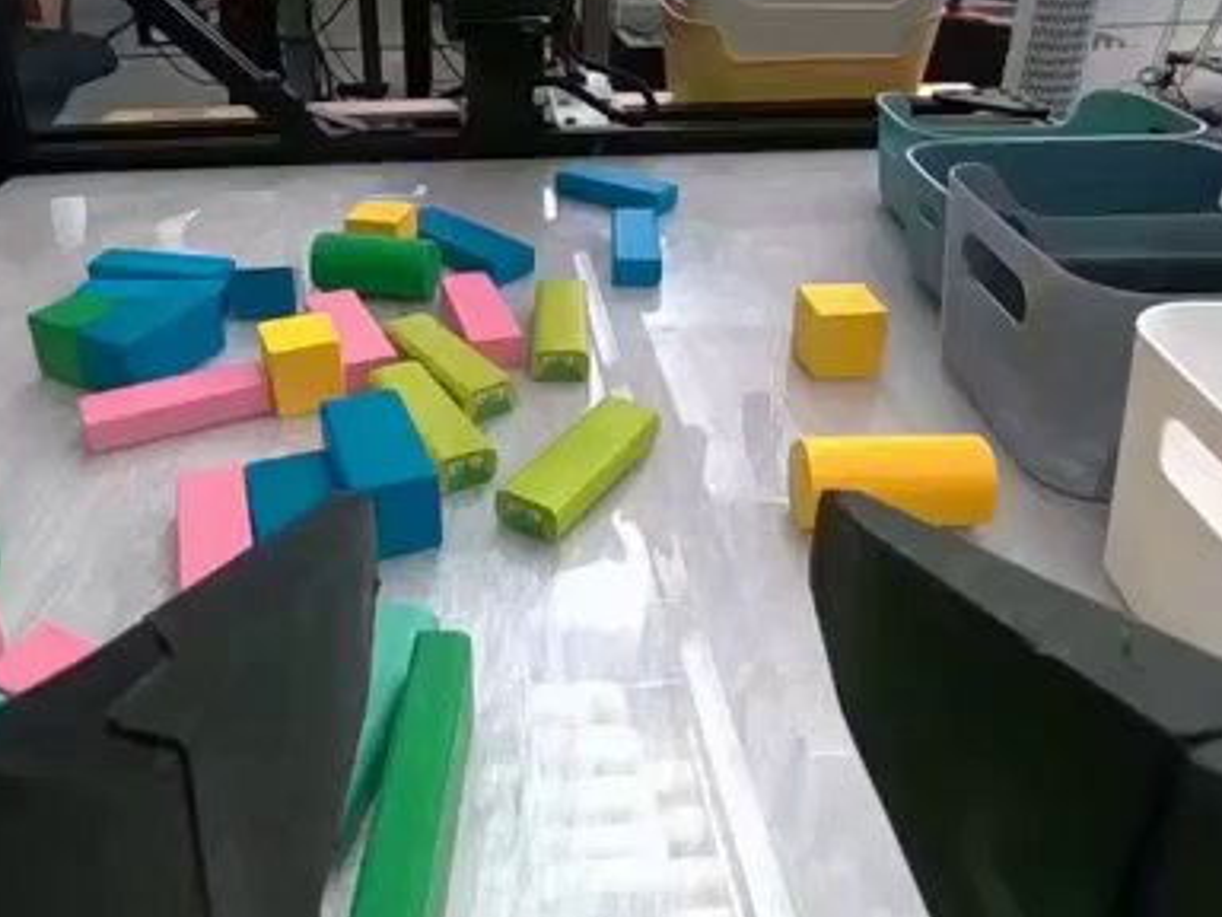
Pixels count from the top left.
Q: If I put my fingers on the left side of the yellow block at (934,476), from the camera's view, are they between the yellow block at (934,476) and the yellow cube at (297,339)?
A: yes
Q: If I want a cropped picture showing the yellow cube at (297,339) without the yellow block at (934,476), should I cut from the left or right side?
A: right
